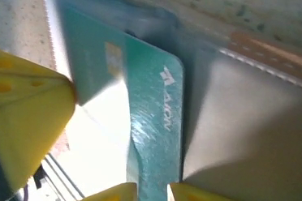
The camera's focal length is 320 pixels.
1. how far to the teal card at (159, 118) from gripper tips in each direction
Right: 0.1 inches, then up: 0.9 inches, then forward: 0.3 inches.
